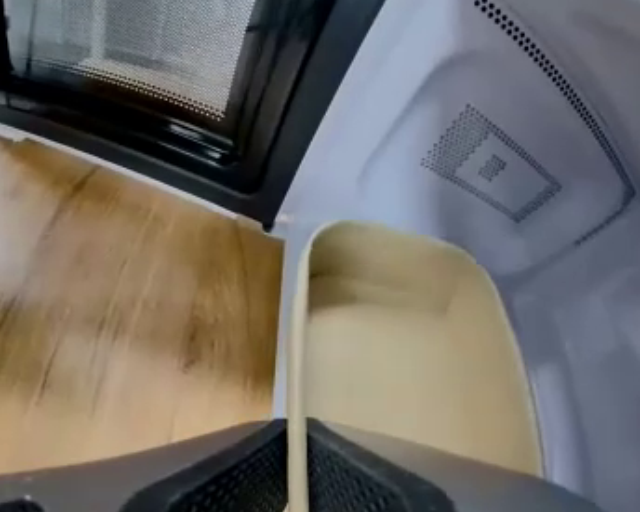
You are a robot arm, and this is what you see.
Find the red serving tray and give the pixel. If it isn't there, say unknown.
unknown
does pixel 235,164 exceed 0.09 metres in distance from the camera
yes
What's the camera's distance to the shallow cream container located at 419,358? If it isn't there, say unknown.
0.138 metres
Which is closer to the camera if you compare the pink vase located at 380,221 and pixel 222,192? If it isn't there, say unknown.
unknown
